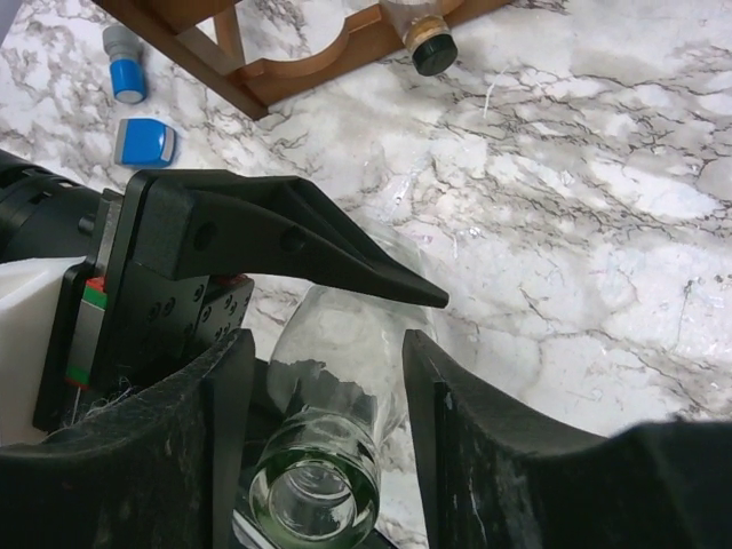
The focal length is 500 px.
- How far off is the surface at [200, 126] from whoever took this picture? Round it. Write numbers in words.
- forty-four centimetres
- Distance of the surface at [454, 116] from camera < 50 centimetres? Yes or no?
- yes
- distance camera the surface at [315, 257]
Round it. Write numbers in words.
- sixteen centimetres
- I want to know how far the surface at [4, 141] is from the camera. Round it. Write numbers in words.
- fifty-three centimetres
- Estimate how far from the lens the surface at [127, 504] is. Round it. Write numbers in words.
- six centimetres
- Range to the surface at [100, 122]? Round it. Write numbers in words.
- forty-eight centimetres
